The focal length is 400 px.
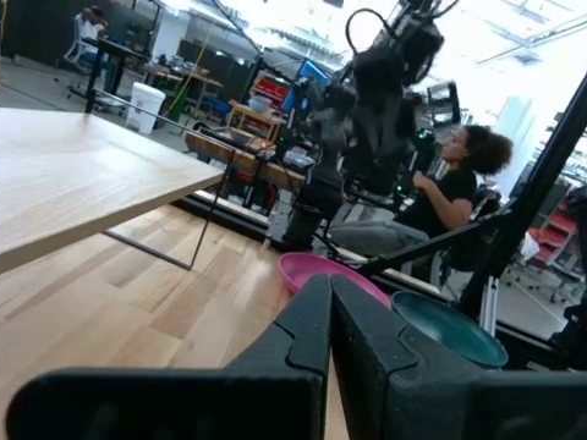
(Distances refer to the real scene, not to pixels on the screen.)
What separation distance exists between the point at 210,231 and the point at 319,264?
20.8 cm

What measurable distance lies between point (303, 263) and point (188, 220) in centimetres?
22.7

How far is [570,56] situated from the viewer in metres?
4.226

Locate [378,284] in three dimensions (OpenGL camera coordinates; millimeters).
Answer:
(168, -127, -782)

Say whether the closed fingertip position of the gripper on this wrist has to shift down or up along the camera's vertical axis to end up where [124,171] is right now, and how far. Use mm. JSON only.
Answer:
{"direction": "up", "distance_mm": 63}

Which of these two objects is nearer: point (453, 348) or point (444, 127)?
point (444, 127)

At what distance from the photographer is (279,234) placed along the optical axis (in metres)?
0.771

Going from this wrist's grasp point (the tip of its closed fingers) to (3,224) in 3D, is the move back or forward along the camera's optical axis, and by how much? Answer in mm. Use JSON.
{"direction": "forward", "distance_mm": 97}

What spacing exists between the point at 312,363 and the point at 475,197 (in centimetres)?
205.6

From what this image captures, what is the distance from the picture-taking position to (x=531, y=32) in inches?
171.57

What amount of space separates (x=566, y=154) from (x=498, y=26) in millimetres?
4647

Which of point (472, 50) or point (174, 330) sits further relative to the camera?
point (472, 50)

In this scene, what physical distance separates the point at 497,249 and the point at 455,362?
77.2 cm

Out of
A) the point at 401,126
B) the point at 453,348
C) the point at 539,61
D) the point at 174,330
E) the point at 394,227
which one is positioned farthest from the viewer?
the point at 539,61

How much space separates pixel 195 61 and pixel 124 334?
16.330 feet

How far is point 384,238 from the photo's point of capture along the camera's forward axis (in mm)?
2108

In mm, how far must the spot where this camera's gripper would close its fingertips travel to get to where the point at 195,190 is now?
336

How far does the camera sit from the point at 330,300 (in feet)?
0.284

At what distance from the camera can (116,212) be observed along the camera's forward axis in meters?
0.277

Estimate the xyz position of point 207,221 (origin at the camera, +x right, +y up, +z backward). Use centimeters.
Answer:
(-15.6, -0.4, -71.9)

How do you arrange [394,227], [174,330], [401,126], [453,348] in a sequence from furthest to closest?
[394,227] → [453,348] → [401,126] → [174,330]

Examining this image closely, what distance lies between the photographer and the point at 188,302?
1.584 ft

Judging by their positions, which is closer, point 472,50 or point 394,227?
point 394,227

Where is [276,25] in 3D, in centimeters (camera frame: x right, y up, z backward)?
(-19.7, 233.7, -474.8)

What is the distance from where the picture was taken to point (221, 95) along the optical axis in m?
4.906

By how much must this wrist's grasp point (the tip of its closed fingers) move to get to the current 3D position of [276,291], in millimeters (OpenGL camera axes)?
(-36, -89, -495)

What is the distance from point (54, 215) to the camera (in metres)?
0.236
